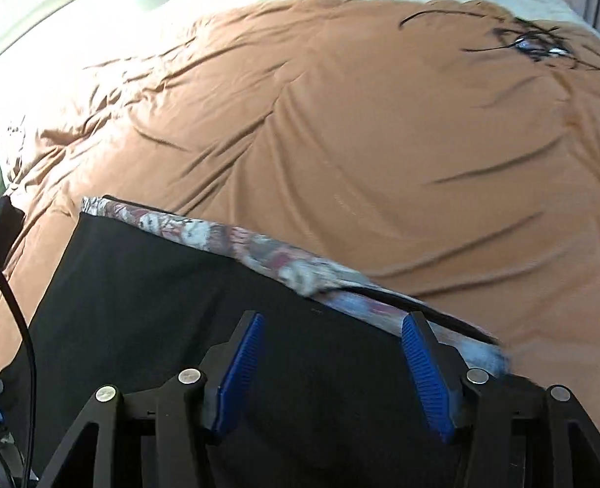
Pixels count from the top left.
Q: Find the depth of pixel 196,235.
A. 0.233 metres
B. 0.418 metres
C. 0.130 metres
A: A.
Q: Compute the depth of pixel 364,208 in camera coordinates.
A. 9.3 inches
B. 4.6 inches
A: A.
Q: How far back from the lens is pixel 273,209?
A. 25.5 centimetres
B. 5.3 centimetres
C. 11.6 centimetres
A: A.
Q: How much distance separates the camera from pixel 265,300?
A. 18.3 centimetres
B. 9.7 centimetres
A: A.
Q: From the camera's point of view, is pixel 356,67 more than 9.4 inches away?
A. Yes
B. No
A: A.
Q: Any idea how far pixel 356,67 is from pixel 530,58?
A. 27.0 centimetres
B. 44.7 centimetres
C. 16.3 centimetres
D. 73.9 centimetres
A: A.
